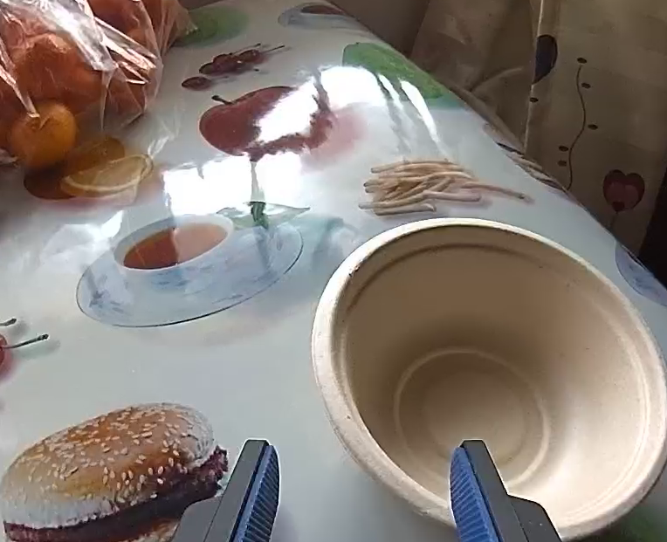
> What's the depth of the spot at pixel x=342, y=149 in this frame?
316 millimeters
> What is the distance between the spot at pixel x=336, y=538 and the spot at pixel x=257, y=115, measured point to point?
262 millimeters
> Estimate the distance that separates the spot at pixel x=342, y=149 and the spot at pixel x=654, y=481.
245 millimeters
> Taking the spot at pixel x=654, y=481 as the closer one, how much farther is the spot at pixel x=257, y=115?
200 millimeters
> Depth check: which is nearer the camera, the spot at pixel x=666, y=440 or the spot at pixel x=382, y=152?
the spot at pixel x=666, y=440
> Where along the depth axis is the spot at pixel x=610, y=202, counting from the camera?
461 millimeters
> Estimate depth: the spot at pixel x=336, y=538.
169 millimeters
